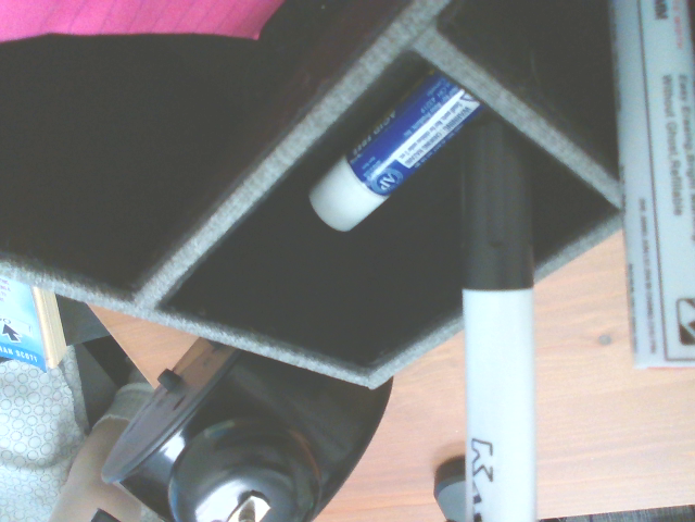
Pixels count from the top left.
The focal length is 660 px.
* **estimated depth of the spot at x=229, y=299:** 6.4 in
* **range the spot at x=616, y=247 to the spot at x=414, y=415:** 4.9 in
* **larger camera distance the spot at x=659, y=436 or the spot at x=93, y=285:** the spot at x=659, y=436
